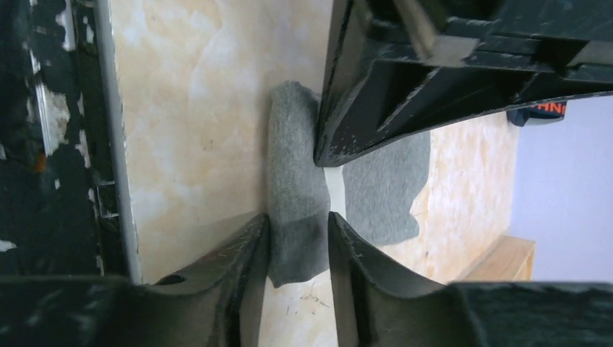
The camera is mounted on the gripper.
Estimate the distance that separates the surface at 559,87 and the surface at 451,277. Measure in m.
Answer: Approx. 0.335 m
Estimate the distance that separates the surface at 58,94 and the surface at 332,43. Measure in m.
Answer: Approx. 0.092 m
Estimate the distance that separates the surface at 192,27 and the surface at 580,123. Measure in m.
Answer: Approx. 0.711 m
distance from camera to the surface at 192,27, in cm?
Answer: Approx. 11.7 cm
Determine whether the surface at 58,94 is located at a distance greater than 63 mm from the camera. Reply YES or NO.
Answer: YES
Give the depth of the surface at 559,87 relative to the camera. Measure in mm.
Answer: Approx. 105 mm
